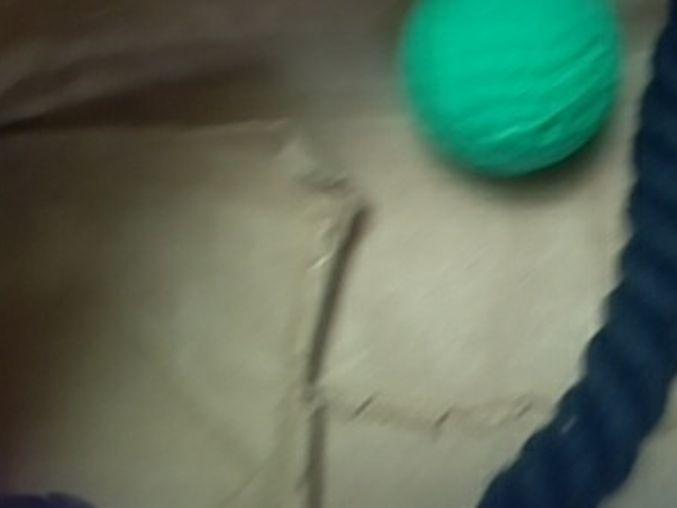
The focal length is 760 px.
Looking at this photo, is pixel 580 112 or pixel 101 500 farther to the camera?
pixel 101 500

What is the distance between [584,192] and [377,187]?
42 millimetres

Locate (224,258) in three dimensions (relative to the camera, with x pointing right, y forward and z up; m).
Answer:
(-0.024, 0.162, -0.001)

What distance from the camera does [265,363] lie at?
0.512ft

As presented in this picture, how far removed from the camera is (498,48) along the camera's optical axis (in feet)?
0.407

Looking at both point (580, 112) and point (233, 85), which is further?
point (233, 85)

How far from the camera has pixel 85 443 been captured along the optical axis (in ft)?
0.538

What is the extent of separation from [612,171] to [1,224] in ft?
0.446

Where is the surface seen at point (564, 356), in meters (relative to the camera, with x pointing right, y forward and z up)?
(0.044, 0.144, -0.020)

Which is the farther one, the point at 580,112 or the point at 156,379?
the point at 156,379

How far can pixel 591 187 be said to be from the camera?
14.8 cm

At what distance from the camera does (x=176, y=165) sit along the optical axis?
0.551 feet

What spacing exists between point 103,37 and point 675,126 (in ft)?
0.390

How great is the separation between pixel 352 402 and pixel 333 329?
15mm

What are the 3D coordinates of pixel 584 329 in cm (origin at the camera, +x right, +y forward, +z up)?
(4.8, 14.4, -1.5)

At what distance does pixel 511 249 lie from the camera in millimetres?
150

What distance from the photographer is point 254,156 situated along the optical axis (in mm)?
164

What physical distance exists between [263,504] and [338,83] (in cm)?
8.9

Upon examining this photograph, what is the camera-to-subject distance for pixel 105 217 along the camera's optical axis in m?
0.170

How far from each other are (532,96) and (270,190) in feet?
0.202

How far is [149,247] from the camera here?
16.7 cm
